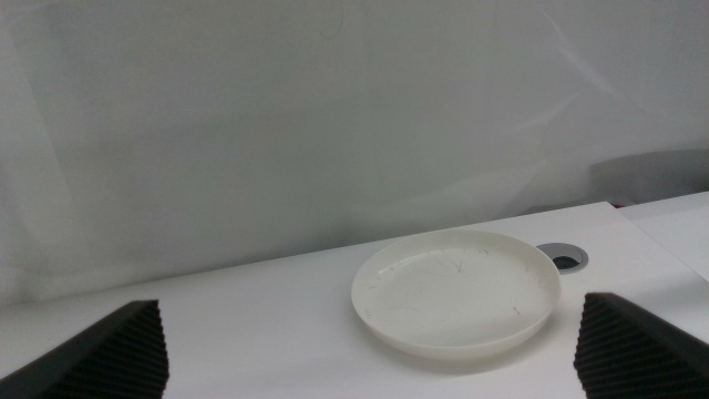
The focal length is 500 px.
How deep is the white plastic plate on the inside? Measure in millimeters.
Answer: 16
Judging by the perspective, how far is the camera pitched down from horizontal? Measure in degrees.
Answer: 21
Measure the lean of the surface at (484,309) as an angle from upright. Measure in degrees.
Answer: 88
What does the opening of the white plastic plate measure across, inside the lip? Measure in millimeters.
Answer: 179
